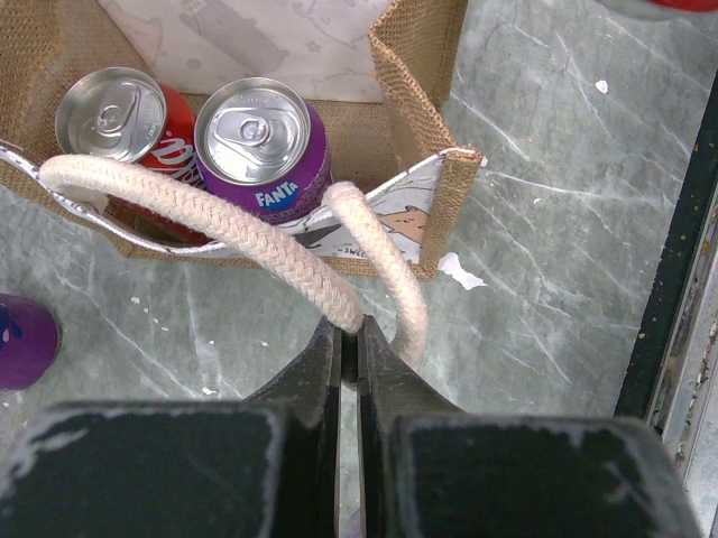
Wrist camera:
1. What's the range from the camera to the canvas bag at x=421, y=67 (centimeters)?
21.8
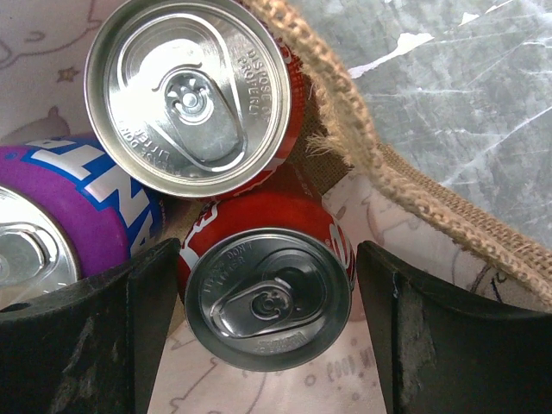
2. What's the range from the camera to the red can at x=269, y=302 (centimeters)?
10.8
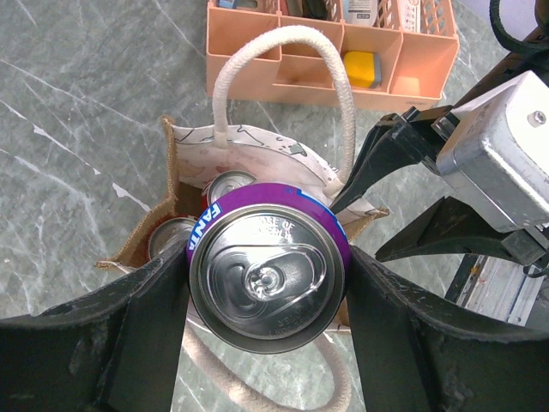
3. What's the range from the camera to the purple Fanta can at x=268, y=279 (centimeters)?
11.7
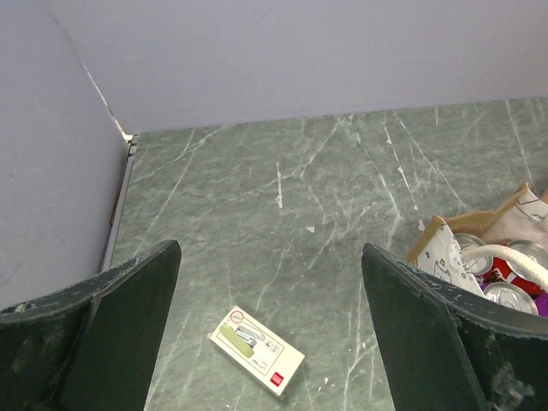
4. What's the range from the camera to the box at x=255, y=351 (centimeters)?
41.0
